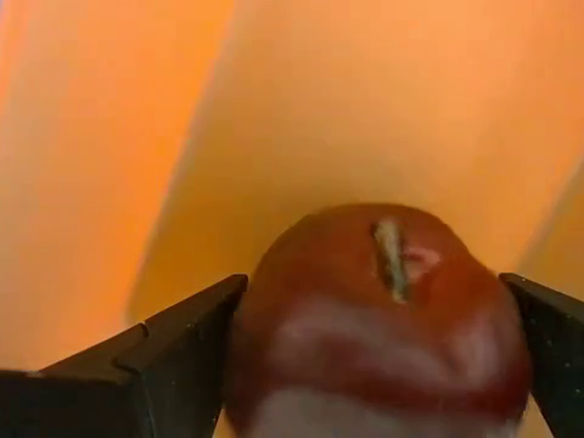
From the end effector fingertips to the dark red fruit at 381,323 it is 0.04 m.
